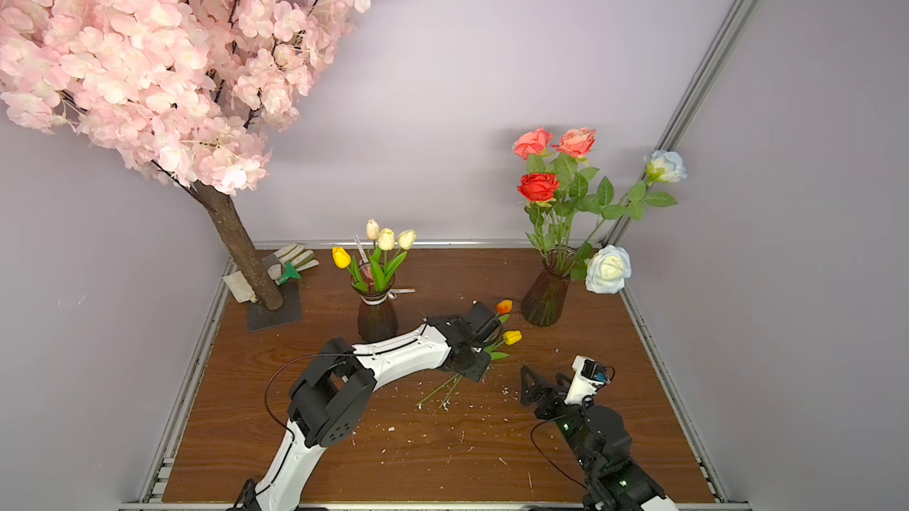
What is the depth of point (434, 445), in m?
0.85
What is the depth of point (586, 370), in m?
0.71
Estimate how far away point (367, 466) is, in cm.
82.7
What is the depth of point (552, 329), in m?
1.03
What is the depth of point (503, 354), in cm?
99.2
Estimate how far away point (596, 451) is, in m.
0.63
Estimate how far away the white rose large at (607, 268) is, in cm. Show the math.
Endpoints: (607, 244), (607, 293)
Actual span ~ 8.9 cm
Span in pixels = 293 - 244 = 49 px
Focal length ~ 400 px
Depth = focal length * actual span / span in pixels = 400 * 8.9 / 49 = 72.7 cm
